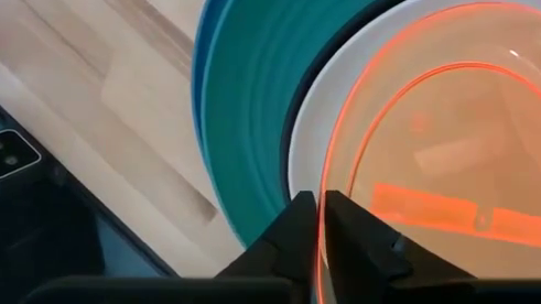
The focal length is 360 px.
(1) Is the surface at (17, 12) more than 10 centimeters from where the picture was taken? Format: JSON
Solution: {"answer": true}
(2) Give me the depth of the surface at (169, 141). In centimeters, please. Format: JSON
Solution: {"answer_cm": 27.2}
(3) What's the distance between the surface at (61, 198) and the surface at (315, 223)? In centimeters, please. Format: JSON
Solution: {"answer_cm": 35.0}
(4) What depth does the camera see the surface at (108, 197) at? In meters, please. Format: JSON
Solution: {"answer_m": 0.327}
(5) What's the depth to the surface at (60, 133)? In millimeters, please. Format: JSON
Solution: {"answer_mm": 322}
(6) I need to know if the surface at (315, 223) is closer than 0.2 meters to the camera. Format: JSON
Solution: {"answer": true}
